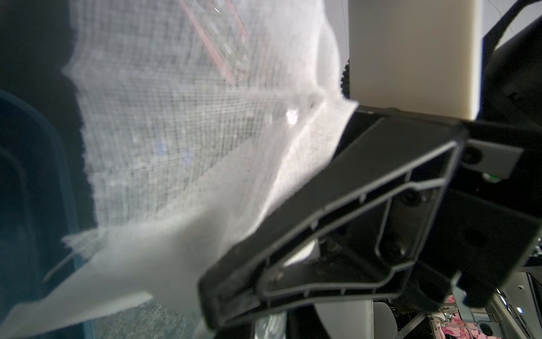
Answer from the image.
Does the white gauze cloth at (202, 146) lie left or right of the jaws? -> Left.
